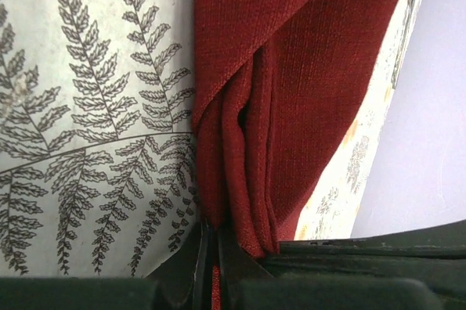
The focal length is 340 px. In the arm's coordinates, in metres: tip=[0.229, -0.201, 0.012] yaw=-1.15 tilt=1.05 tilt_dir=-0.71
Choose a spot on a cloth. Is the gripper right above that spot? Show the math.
Cloth: at (288, 45)
Spot straight below the gripper: (212, 226)
Gap right in the picture ≈ 0.031 m
Gap up in the picture ≈ 0.073 m
Picture right, in the arm's axes = (cos(yaw), sin(yaw)) = (cos(-1.15), sin(-1.15)) = (0.408, -0.913)
Picture up, in the arm's axes = (-sin(yaw), cos(yaw)) = (0.913, 0.408)
Move = gap right × picture right + gap up × picture up = 0.031 × (0.408, -0.913) + 0.073 × (0.913, 0.408) = (0.079, 0.001) m
Target = tip + move = (0.229, -0.201) + (0.079, 0.001) = (0.308, -0.200) m
Length of the move = √(0.079² + 0.001²) = 0.079 m
Lined up (within 0.02 m)? 0.079 ≥ 0.02, so no
